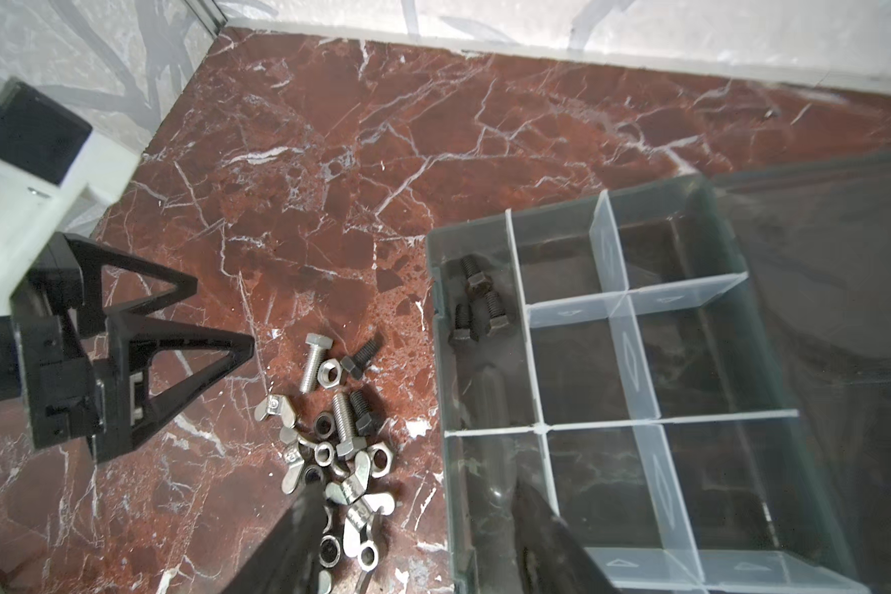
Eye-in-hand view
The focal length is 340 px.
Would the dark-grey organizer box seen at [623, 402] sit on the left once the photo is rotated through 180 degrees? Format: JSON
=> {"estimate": "yes"}
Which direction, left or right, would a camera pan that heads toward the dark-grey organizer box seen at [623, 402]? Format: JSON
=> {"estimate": "right"}
